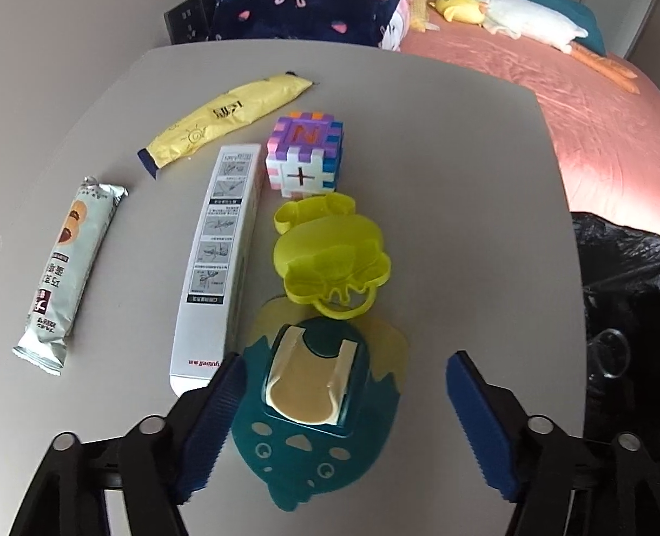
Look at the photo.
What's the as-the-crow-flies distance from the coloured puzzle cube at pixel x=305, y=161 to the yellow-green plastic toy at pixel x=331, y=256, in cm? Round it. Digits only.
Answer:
6
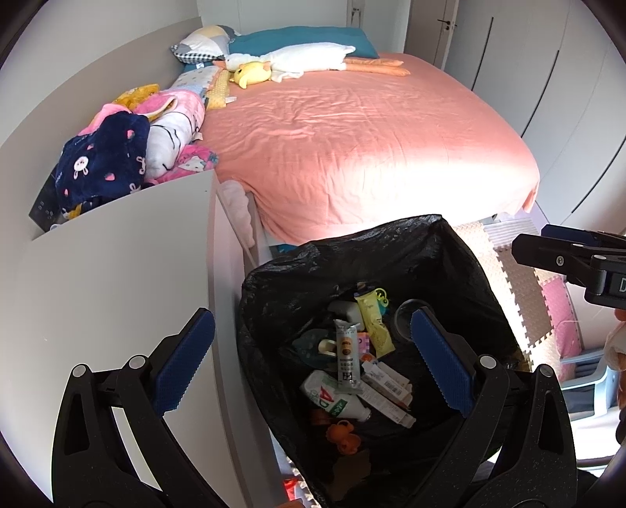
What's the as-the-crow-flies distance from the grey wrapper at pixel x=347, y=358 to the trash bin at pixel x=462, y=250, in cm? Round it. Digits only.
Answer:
26
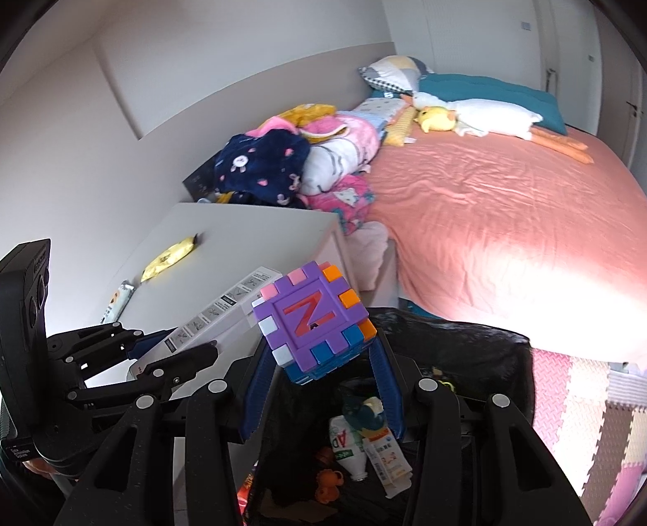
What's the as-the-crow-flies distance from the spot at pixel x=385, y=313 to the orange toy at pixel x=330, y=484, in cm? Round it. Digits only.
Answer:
34
